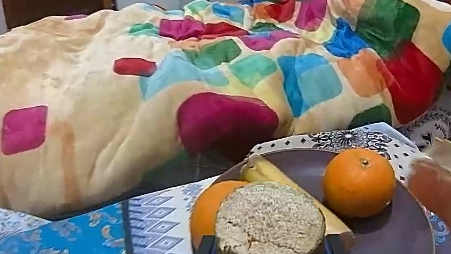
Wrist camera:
<question>Suppose two copies of the dark brown plate seen at [394, 244] slid sideways at the same speed in opposite directions. Which way, right or left, is the one that exits the photo first going?</question>
<answer>Right</answer>
<question>Would a person facing the camera need to reach to their left to get the small orange seen at [358, 181]?</question>
<answer>Yes</answer>
